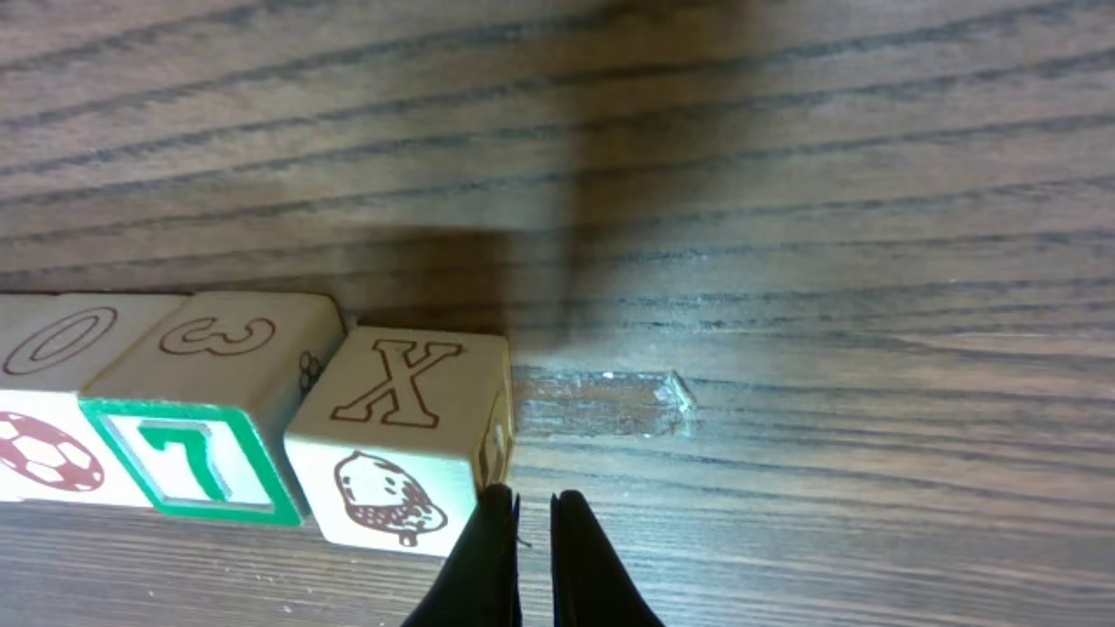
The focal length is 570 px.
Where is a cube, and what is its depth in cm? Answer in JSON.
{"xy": [192, 403], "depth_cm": 8.4}
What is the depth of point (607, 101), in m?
0.080
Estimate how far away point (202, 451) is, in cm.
9.0
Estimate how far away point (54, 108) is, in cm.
9.1
